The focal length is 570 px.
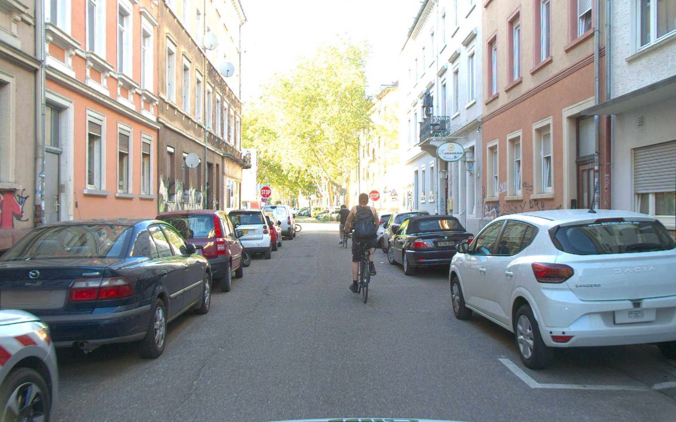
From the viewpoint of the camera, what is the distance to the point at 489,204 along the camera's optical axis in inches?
794

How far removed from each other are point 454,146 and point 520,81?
20.6 ft

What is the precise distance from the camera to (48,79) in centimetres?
1236

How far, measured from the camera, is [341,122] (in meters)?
63.2

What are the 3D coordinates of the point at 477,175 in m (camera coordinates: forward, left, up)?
(21.72, -5.13, 1.18)

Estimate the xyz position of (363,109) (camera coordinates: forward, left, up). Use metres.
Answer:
(64.64, -2.23, 10.59)

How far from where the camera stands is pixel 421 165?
112ft

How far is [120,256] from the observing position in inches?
215

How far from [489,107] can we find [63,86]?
13555mm

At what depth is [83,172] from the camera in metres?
14.2

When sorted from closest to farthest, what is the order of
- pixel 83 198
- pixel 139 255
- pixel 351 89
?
pixel 139 255 < pixel 83 198 < pixel 351 89

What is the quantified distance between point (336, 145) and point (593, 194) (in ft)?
189

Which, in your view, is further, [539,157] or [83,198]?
[539,157]

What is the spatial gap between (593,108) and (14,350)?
10.5 meters

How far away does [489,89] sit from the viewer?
20151 millimetres

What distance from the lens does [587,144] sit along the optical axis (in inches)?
518

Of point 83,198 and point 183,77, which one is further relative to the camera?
point 183,77

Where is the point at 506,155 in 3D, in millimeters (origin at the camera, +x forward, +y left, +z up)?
(18298, -5230, 1605)

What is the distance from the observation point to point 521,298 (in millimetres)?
6090

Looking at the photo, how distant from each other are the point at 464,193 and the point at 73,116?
15.9m

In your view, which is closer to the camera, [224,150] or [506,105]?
[506,105]

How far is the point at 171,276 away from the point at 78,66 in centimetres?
964

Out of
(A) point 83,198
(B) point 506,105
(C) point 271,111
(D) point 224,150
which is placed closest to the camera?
(A) point 83,198
